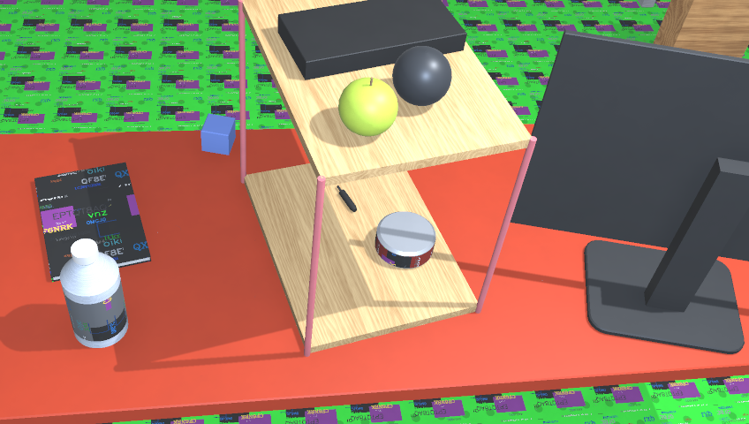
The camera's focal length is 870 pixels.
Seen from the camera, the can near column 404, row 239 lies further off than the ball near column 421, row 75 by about 1 foot.
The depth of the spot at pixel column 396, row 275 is 4 feet.
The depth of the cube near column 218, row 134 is 4 feet.
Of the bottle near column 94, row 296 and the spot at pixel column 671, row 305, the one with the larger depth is the spot at pixel column 671, row 305.
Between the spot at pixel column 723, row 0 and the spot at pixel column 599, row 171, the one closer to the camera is the spot at pixel column 599, row 171.
